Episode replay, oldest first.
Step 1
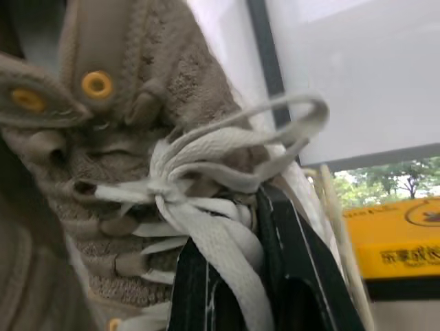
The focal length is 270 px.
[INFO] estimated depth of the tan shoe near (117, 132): 8.5 centimeters
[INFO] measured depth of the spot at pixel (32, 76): 6.3 centimeters
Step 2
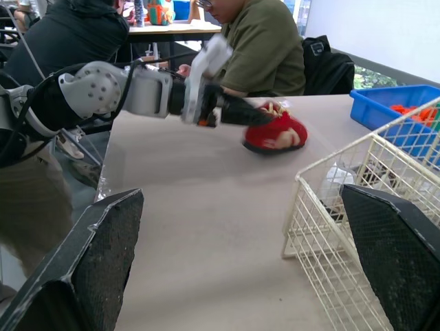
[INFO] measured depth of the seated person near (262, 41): 84.0 centimeters
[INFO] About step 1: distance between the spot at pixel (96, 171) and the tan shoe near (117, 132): 1.4 centimeters
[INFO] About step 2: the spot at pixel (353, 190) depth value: 9.4 centimeters
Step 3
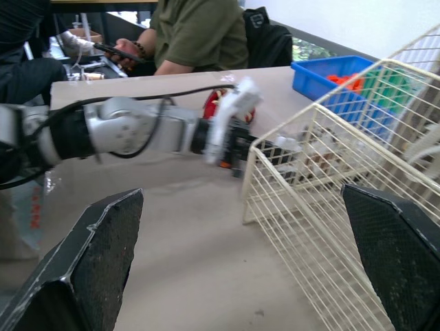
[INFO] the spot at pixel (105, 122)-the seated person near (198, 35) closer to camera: the spot at pixel (105, 122)
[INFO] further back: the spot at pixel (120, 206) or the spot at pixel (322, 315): the spot at pixel (322, 315)
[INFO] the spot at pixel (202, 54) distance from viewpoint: 84.7 centimeters
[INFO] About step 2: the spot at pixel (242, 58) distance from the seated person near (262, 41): 8.0 centimeters
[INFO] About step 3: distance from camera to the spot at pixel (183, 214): 31.6 centimeters
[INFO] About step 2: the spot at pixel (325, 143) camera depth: 49.1 centimeters
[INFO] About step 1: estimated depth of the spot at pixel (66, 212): 8.4 centimeters
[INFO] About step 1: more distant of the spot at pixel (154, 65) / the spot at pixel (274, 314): the spot at pixel (154, 65)
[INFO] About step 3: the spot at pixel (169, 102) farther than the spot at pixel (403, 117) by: 7.7 centimeters
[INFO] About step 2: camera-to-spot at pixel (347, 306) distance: 23.9 centimeters
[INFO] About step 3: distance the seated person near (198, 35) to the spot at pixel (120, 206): 85.7 centimeters
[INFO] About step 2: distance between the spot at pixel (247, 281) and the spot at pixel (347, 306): 9.2 centimeters
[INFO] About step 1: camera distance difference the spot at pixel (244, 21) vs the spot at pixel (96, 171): 54.7 centimeters
